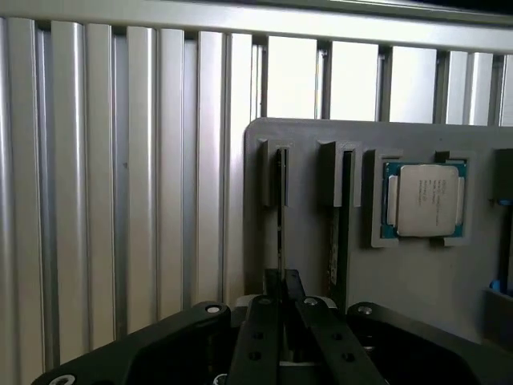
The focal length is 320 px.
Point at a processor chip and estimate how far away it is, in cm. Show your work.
Location: (422, 200)
Opposite edges: (422, 236), (424, 163)
Size in pixels = sqrt((424 - 422)^2 + (236 - 163)^2) = 73 px
Actual size: about 4.2 cm
Depth = focal length * actual size / size in pixels = 320 * 4.2 / 73 = 18.4 cm
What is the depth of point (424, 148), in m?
0.20
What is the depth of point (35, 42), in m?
0.17
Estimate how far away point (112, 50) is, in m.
0.18
